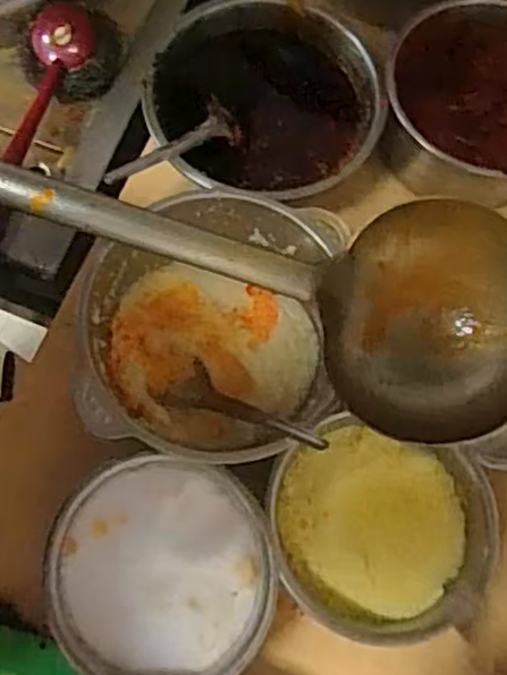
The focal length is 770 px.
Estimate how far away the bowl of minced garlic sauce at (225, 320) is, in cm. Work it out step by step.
Edges: (216, 191), (218, 465)
Physical size ~ 18.7 cm
Size in the image = sqrt((218 - 216)**2 + (465 - 191)**2) = 274 px
Depth = focal length * physical size / size in the image = 770 * 18.7 / 274 = 52.6 cm
